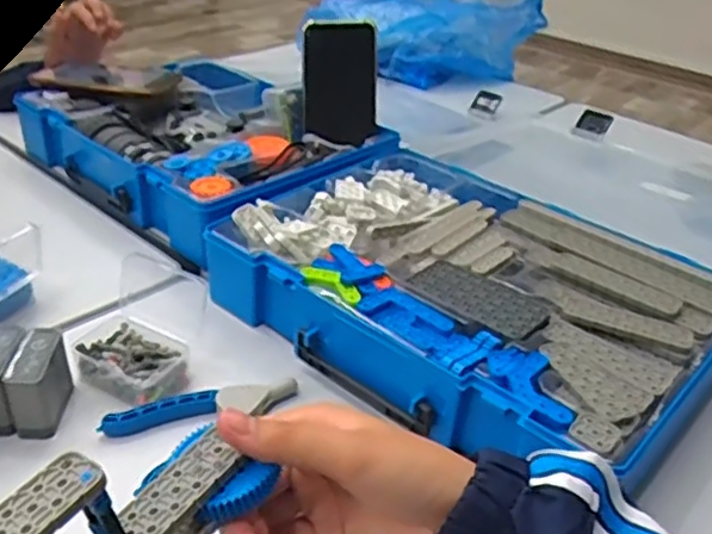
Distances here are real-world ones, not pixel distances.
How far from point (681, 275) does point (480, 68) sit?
2.154ft

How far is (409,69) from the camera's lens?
1.137 metres

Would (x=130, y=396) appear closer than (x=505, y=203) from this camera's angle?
Yes

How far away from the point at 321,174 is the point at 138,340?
0.793 feet

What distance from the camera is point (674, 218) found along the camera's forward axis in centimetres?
78.9

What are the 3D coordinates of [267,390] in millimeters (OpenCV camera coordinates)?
(-62, 87, 524)

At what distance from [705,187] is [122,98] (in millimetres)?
657

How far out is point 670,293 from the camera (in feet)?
1.856

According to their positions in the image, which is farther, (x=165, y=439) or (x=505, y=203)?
(x=505, y=203)

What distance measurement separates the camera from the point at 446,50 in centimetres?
112.0

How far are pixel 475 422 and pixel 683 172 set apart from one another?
504 mm

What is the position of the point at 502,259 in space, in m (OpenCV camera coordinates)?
(0.117, -0.006, 0.593)

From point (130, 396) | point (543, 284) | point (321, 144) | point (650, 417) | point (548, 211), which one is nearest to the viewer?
point (650, 417)

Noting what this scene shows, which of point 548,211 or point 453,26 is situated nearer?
point 548,211

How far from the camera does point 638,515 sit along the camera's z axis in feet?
1.188

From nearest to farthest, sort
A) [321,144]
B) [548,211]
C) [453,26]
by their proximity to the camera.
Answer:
[548,211]
[321,144]
[453,26]

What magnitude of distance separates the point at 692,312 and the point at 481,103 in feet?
1.933

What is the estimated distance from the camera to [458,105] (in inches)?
42.51

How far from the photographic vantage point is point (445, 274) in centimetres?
56.6

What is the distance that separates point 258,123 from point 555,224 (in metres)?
0.357

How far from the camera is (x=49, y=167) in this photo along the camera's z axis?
2.728 ft

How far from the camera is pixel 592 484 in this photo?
339 mm

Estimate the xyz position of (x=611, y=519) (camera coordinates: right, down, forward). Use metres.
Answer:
(0.123, 0.121, 0.357)
